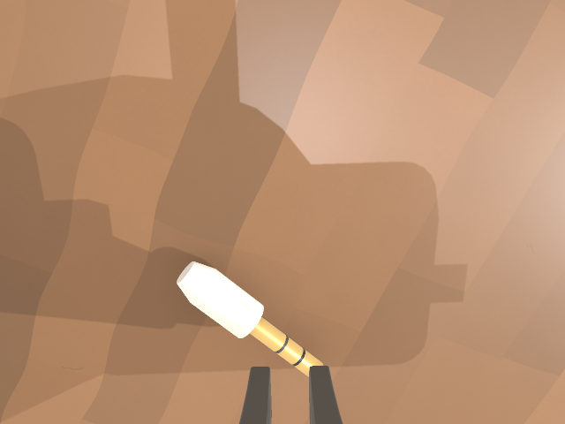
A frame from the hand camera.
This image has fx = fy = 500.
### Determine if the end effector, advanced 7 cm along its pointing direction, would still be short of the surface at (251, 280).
no

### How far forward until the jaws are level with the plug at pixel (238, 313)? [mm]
16 mm more.

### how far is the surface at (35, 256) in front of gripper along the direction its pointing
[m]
The surface at (35, 256) is 0.026 m ahead.

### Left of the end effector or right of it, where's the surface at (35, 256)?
Left!

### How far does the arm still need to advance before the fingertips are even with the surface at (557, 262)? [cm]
Estimated 3.2 cm.

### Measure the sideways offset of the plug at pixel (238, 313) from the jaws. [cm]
Estimate: 1.5 cm to the left.

